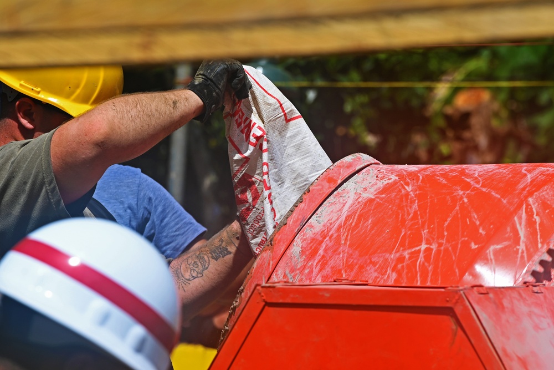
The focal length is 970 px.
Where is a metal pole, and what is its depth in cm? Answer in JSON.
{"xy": [178, 146], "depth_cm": 468.0}
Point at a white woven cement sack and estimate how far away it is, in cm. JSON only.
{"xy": [268, 157], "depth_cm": 253.9}
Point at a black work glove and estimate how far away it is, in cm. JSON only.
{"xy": [218, 84], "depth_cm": 244.0}
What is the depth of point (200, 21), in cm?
157.0
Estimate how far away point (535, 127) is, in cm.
562.2
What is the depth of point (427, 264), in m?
2.039
